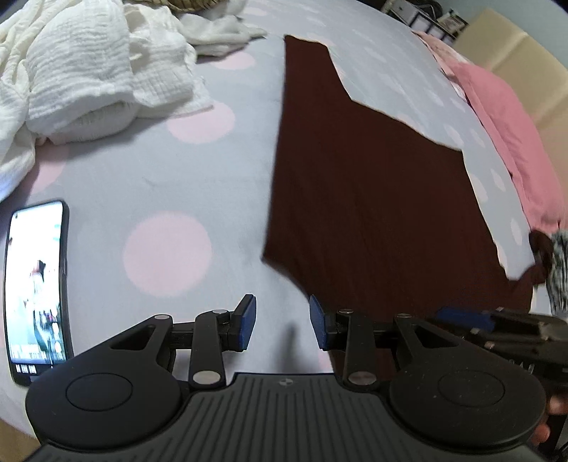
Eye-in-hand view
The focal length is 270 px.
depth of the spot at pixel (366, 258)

0.244 m

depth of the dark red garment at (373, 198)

0.280 m

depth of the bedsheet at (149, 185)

0.206 m

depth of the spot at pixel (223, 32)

0.282 m

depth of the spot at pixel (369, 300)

0.227 m

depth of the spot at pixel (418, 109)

0.461 m

